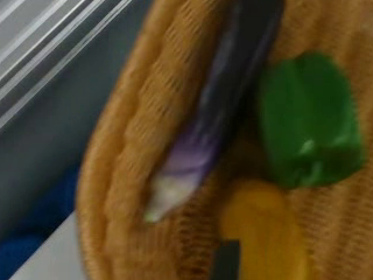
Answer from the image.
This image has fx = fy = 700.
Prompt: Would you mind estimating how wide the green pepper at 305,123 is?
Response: Looks like 2.4 inches.

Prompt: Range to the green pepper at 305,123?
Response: 16.8 inches from the camera.

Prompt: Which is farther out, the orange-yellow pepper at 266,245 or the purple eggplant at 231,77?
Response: I'd go with the purple eggplant.

